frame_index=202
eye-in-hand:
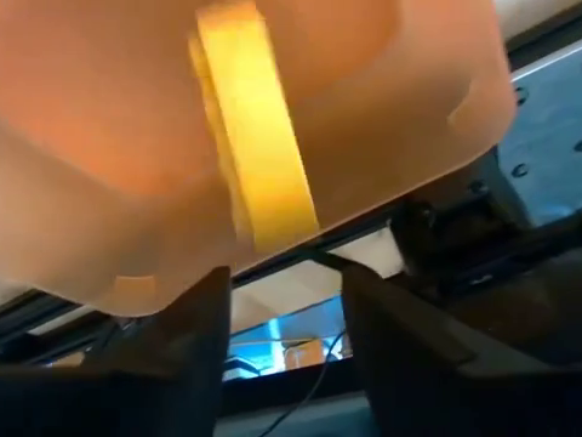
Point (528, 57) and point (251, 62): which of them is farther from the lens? Of the pair point (528, 57) and point (251, 62), the one farther out is point (528, 57).
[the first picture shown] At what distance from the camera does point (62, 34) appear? Point (62, 34) has a depth from the camera of 5.6 inches.
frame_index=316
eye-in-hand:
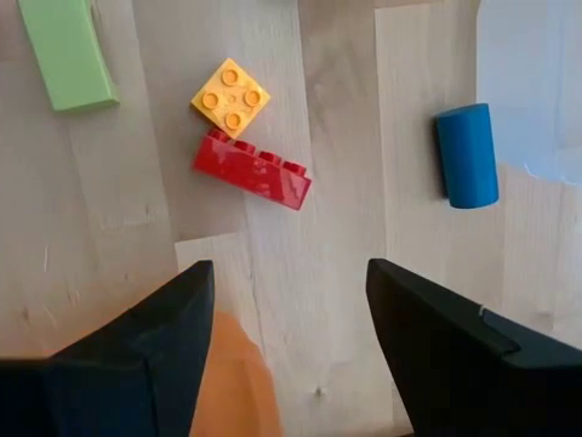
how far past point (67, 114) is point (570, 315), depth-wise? Taking point (67, 114) as the reference, point (570, 315) is farther away by 5.1 inches.
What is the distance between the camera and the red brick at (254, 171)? The red brick at (254, 171) has a depth from the camera of 8.4 inches.
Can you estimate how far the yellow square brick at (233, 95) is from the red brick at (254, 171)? The distance from the red brick at (254, 171) to the yellow square brick at (233, 95) is 1.7 inches.
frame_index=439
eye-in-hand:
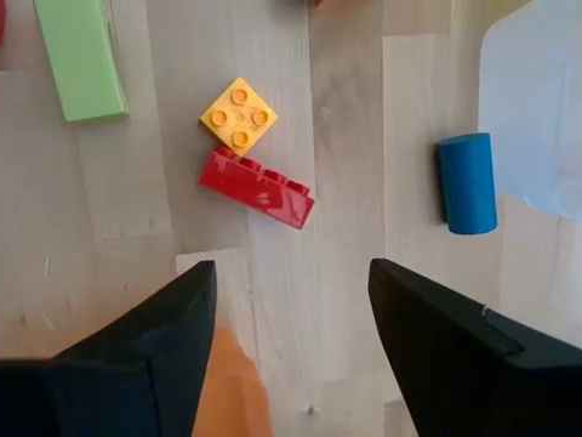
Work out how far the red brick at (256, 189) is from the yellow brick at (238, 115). As the crow flies, the red brick at (256, 189) to the yellow brick at (238, 115) is 1.7 inches.
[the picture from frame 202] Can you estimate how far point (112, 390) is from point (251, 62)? Measured point to point, point (251, 62) and point (112, 390) are 3.4 inches apart.
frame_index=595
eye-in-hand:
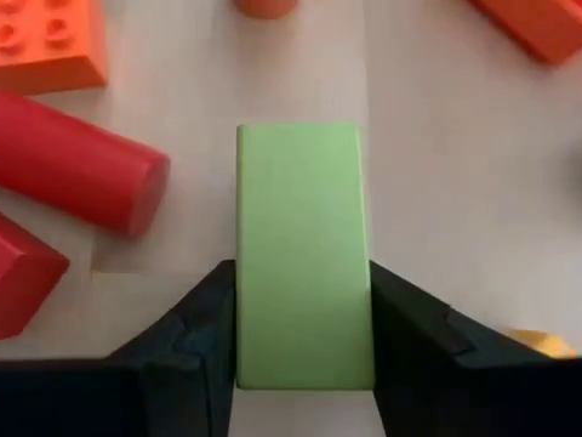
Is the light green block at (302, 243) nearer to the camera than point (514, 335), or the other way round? Of the two, point (514, 335) and the light green block at (302, 243), the one nearest the camera is the light green block at (302, 243).
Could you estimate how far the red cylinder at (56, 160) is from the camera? The red cylinder at (56, 160) has a depth from the camera of 4.2 inches.
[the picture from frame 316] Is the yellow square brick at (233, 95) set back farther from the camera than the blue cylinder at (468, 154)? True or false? False
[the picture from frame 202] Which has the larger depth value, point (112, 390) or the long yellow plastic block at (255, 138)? Out of point (112, 390) and the long yellow plastic block at (255, 138), the one further from the camera is the long yellow plastic block at (255, 138).
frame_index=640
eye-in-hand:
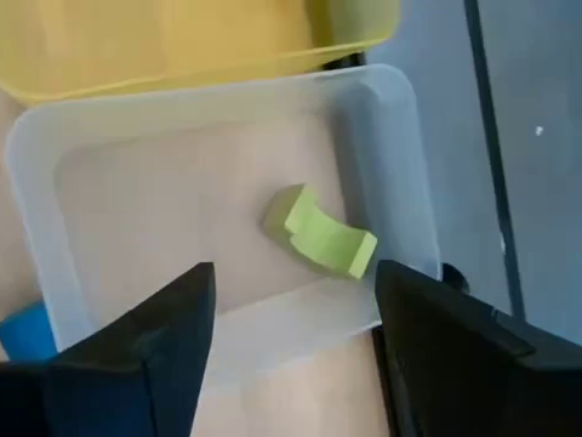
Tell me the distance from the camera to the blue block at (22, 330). As far as I can tell, the blue block at (22, 330) is 6.5 inches from the camera.
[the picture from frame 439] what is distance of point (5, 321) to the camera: Relative to the camera, point (5, 321) sits at a depth of 8.7 inches.
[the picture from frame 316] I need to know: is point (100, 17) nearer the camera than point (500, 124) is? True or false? True
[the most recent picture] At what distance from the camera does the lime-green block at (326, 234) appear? Along the camera's viewing axis, the lime-green block at (326, 234) is 9.6 inches out.
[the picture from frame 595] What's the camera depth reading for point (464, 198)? The distance from the camera to point (464, 198) is 5.7 inches.
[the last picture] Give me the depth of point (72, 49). Relative to the camera, point (72, 49) sits at a depth of 7.6 inches.
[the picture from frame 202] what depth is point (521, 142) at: Looking through the camera, point (521, 142) is about 8.0 inches away.
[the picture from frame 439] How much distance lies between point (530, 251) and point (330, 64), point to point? The straight-line distance between point (530, 251) and point (330, 64) is 8.2 inches.
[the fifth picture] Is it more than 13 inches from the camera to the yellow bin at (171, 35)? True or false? False
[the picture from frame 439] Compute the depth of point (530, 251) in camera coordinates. Looking through the camera, point (530, 251) is about 12.3 inches away.
